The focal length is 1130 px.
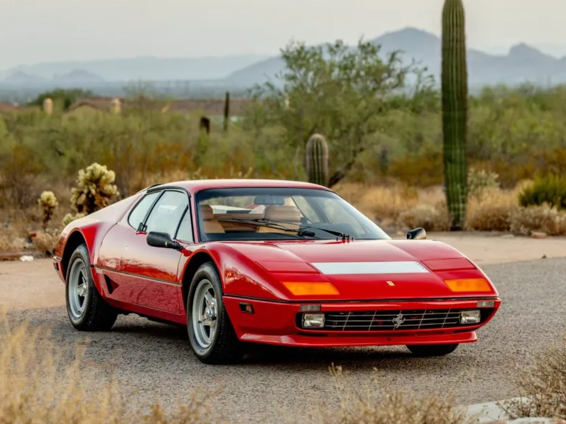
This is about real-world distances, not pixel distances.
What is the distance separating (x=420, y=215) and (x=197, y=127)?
24.9 meters

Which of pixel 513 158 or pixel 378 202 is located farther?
pixel 513 158

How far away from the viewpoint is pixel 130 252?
9350 millimetres

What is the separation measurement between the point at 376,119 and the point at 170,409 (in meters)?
28.1

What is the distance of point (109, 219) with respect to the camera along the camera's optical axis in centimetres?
1017

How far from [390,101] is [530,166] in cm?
553

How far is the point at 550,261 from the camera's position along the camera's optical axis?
16714 mm

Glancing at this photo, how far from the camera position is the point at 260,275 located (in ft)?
25.0

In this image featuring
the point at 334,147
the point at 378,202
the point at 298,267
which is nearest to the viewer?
the point at 298,267

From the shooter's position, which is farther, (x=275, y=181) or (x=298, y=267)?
(x=275, y=181)

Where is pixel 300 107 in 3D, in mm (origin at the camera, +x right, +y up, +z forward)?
(511, 3140, 33900)

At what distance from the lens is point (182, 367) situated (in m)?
8.12

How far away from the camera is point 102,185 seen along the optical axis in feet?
61.7

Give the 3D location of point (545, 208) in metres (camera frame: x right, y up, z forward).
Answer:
(5.22, 0.06, 22.48)

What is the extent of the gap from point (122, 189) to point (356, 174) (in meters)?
11.9

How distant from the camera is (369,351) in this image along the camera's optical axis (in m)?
9.08

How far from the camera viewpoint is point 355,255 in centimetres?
813

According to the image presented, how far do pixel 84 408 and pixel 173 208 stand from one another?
4.26 m

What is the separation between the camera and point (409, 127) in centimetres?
4344

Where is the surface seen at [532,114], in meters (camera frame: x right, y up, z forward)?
(12.10, 4.73, 54.77)

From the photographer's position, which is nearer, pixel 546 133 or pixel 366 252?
pixel 366 252

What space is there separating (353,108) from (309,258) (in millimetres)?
25910

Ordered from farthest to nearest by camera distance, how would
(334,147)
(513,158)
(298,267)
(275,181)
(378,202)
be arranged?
1. (513,158)
2. (334,147)
3. (378,202)
4. (275,181)
5. (298,267)
